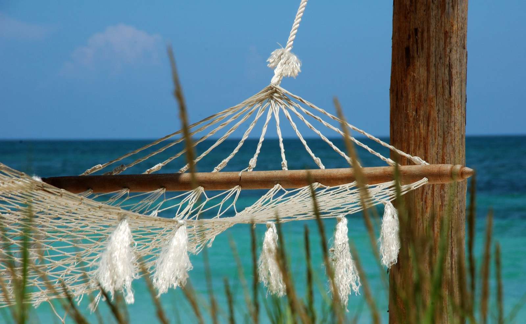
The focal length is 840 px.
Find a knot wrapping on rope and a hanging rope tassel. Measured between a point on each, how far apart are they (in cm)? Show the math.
Knot wrapping on rope: pixel (283, 64), depth ~ 196.5 cm
Hanging rope tassel: pixel (344, 263), depth ~ 164.7 cm
Gap in the image plane ~ 44.0 cm
Depth gap = 196.5 - 164.7 = 31.8 cm
Total distance = sqrt(gap in the image plane**2 + depth gap**2) = sqrt(44.0**2 + 31.8**2) = 54.3 cm
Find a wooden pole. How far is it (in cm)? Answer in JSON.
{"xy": [253, 180], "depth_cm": 176.2}
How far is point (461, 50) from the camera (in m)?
1.715
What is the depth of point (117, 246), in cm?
137.7
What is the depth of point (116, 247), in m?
1.373
